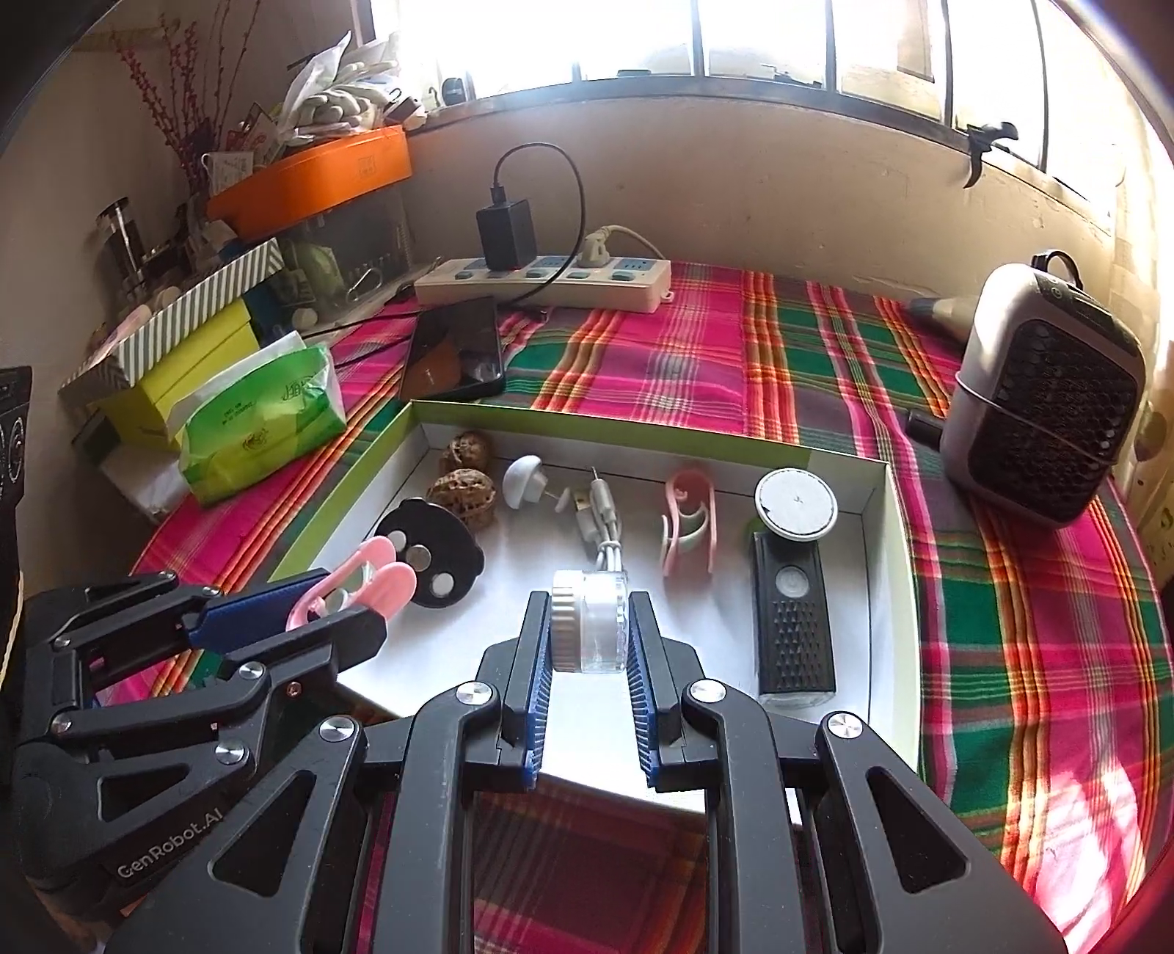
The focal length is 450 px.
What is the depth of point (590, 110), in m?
0.359
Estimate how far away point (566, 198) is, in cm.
44.4
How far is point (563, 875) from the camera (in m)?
0.105
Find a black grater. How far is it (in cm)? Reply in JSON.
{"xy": [795, 624], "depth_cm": 13.4}
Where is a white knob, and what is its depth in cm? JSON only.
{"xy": [523, 479], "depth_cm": 19.4}
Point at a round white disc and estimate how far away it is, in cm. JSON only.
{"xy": [797, 505], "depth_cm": 15.7}
